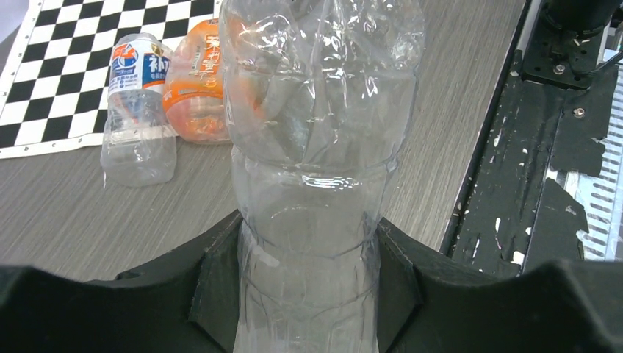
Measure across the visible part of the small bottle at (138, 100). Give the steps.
Real span ≈ 17.7 cm
Opposite edges: (138, 34), (138, 186)
Span in the image = 186 - 34 = 152 px
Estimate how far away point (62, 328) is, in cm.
4.1
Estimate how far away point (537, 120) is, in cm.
34.1
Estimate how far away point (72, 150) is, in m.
0.40
